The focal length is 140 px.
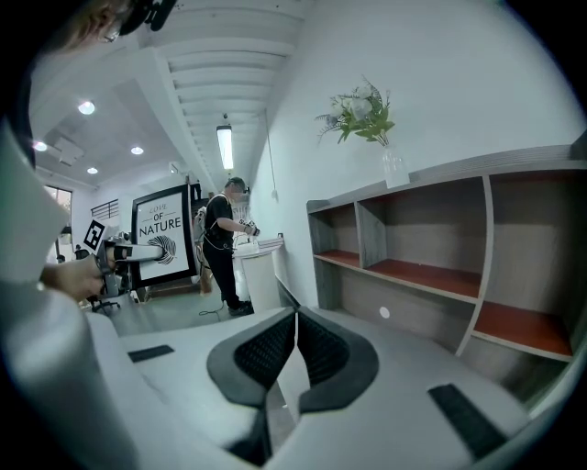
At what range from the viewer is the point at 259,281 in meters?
1.25

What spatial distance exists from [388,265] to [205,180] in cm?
402.9

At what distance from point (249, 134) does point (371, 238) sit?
2635 mm

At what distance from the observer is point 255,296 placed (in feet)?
4.13

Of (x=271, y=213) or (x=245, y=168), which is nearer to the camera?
(x=271, y=213)

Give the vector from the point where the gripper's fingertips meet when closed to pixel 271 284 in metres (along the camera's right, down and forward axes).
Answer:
(-0.223, 0.427, 1.220)

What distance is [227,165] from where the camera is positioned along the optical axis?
2.33 metres

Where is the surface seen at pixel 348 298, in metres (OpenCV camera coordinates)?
(0.279, 0.332, 0.668)

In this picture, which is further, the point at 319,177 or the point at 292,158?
the point at 292,158

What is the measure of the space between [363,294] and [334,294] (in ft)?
0.68

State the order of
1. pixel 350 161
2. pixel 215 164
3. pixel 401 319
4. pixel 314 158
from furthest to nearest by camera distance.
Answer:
pixel 215 164, pixel 314 158, pixel 350 161, pixel 401 319

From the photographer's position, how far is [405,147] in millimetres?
303

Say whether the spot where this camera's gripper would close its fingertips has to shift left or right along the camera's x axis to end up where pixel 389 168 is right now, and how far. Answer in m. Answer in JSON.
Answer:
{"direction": "right", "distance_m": 0.252}

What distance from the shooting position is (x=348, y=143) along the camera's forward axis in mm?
511

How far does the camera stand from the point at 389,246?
0.42 meters

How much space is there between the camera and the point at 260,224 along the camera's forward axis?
2967 millimetres

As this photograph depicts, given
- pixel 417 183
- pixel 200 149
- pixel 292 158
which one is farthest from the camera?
pixel 200 149

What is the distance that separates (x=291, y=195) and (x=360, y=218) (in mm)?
912

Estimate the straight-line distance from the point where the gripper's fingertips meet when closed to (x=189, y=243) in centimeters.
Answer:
24.6

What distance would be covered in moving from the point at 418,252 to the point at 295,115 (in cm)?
117.9

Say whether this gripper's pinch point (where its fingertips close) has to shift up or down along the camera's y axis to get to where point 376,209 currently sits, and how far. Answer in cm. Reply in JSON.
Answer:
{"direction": "up", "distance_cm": 13.8}

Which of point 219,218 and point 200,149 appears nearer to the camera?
point 219,218

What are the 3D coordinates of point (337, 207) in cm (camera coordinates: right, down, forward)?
(15.8, -10.6, 49.1)

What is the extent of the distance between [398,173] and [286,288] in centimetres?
187.0

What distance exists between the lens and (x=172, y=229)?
9.24 inches

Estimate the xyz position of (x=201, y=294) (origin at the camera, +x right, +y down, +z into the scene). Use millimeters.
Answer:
(-1661, 1034, 2079)

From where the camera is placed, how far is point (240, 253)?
1282mm
